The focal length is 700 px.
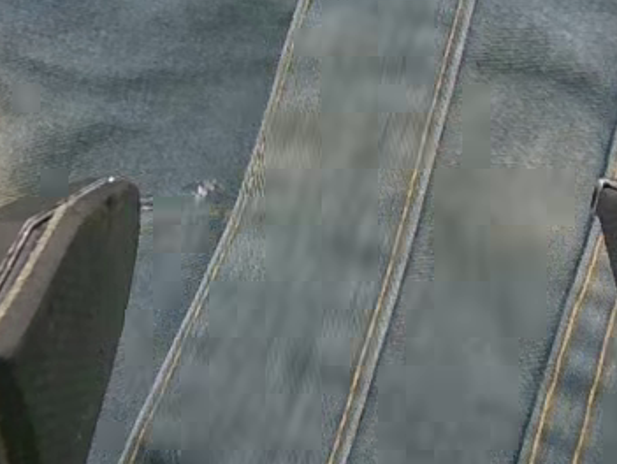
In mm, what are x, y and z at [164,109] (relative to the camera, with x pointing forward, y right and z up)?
(215, -45, 38)

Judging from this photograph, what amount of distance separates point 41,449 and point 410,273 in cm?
13.3

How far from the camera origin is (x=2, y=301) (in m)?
0.066

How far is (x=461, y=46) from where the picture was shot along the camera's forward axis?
8.37 inches

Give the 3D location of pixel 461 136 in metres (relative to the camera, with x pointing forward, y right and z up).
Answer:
(0.204, 0.045, 0.028)

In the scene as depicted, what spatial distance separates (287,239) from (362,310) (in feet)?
0.096

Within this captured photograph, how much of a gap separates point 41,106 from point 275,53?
0.243 feet

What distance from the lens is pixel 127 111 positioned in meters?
0.214

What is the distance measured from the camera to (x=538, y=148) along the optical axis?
20.1cm

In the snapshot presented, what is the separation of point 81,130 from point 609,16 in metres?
0.169

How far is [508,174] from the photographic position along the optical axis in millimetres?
198

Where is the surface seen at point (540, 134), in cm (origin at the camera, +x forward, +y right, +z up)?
(20.3, 6.8, 2.9)

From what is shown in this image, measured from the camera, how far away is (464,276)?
0.616 feet

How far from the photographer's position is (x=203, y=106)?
21.6 centimetres

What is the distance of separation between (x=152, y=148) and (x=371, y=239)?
73 mm

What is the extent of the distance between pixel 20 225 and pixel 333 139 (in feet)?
0.453

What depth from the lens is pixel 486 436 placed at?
0.567ft

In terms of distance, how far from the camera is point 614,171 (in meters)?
0.198
